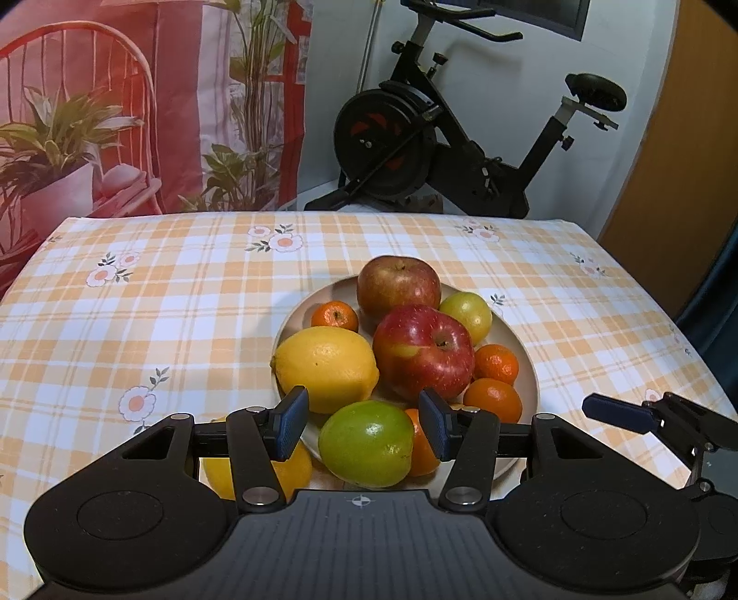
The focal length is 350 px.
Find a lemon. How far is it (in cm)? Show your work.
Position in the image: (324, 367)
Edges: (278, 385), (373, 352)
Apparent size = √((373 − 278)² + (385 − 352)²) = 101 px
Physical size ≈ 6.2 cm
Depth = focal length × physical size ÷ apparent size = 350 × 6.2 ÷ 101 = 21.5 cm
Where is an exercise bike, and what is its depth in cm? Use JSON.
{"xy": [437, 138], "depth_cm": 117.5}
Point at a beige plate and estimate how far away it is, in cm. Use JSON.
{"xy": [526, 369], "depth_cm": 24.9}
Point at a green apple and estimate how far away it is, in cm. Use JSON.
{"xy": [367, 442], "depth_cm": 15.1}
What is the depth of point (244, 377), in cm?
24.0
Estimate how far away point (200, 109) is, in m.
0.557
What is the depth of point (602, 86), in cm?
62.3
